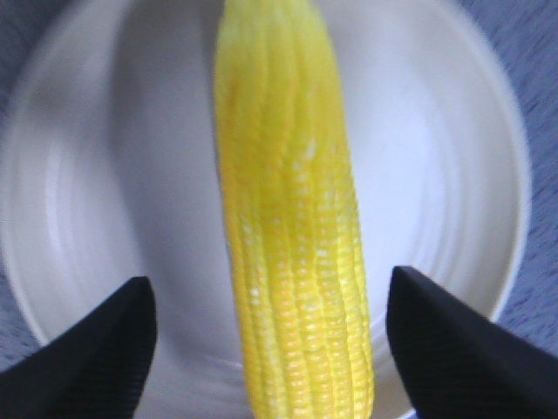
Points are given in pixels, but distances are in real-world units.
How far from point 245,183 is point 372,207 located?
0.08m

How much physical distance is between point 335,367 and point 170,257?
8.1cm

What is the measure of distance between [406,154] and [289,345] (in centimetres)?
9.2

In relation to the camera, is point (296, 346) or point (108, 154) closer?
point (296, 346)

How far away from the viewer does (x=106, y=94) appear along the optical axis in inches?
6.69

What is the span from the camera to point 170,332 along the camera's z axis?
18.9 centimetres

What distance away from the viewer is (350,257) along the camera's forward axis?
14.4 cm

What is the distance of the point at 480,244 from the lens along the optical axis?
18.2cm

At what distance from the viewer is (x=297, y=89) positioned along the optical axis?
0.13 metres

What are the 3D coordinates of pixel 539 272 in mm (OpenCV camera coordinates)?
(128, 38, 204)

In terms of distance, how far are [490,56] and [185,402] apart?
0.619 feet

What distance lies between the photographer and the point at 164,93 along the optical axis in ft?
0.56

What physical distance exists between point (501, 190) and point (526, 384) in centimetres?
13.0

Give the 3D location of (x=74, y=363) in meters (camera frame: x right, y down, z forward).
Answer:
(-0.033, 0.030, 0.075)

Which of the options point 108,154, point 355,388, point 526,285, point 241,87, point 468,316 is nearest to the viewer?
point 468,316

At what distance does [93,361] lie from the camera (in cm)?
7.8

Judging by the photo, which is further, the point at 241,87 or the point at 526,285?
the point at 526,285

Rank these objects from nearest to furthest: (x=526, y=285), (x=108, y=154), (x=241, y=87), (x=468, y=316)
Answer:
(x=468, y=316)
(x=241, y=87)
(x=108, y=154)
(x=526, y=285)

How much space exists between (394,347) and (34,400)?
8.5 centimetres

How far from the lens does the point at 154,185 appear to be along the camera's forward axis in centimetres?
17.9

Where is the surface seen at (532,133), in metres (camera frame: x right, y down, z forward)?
(0.116, -0.026, 0.191)

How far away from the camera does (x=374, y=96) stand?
0.18 metres

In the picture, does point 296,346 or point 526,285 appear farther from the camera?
point 526,285
